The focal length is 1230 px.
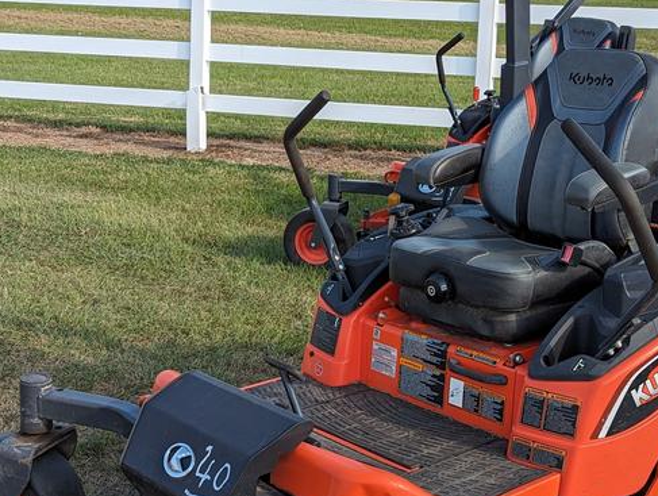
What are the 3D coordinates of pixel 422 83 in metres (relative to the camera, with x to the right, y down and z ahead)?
(1.12, -1.96, 14.77)

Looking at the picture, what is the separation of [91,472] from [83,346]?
1.33 metres

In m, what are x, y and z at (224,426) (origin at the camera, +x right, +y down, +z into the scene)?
(-0.25, 0.43, 2.99)

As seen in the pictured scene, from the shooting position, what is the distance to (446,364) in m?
3.56

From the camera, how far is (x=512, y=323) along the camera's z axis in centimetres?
344

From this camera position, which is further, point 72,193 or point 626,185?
point 72,193

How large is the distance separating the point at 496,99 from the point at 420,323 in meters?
4.02

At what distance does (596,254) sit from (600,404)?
502 mm

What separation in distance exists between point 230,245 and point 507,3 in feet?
11.3

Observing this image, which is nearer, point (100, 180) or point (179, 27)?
point (100, 180)

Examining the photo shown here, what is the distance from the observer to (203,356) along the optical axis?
5.71m

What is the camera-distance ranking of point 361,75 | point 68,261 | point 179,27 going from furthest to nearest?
point 179,27
point 361,75
point 68,261

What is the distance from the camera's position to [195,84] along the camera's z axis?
10.8m

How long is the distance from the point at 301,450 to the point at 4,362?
3.01m

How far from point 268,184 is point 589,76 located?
19.2ft

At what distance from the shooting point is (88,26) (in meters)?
19.4

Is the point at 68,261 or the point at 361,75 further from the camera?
the point at 361,75

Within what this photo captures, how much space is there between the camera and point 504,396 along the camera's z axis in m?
3.41

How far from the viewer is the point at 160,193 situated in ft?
30.0

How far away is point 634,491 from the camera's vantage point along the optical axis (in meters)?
3.37

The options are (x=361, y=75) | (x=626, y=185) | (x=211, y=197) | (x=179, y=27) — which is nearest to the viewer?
(x=626, y=185)

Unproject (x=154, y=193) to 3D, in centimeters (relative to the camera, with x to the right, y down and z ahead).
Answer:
(-127, -39, 914)

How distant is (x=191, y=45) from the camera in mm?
10683
